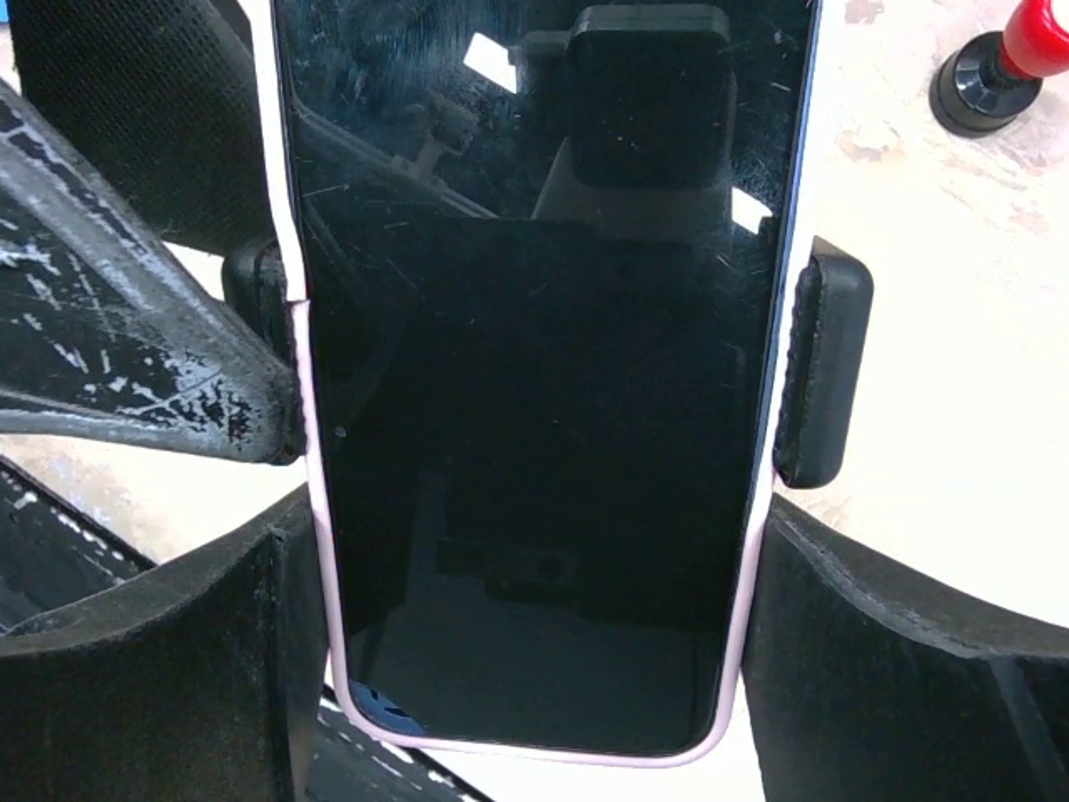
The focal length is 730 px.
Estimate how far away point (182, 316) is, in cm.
8.7
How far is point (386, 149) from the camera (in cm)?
10.0
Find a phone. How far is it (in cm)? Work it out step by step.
Pixel: (531, 151)
Edges: (301, 383), (775, 383)
Size in the image = 775 - 301 = 474 px
Real size ≈ 7.0 cm
Depth = focal length · real size / size in the image = 730 · 7.0 / 474 = 10.8 cm
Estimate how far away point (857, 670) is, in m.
0.08
